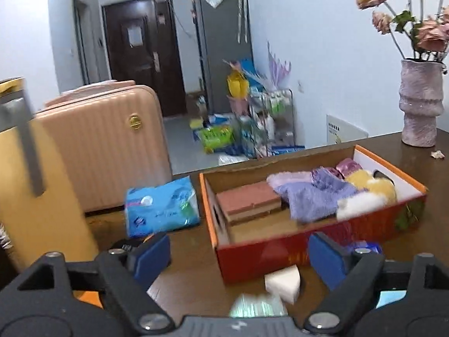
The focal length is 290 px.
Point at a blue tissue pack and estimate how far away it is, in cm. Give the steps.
Pixel: (169, 207)
Edges: (125, 215), (196, 199)
Size in pixels = sqrt((196 - 125)^2 + (215 - 199)^2) = 73 px
Physical size ≈ 12.7 cm
Depth = focal length * physical size / size in pixels = 290 * 12.7 / 73 = 50.5 cm
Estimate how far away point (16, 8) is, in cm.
181.9
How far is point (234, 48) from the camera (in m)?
2.930
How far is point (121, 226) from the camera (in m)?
0.514
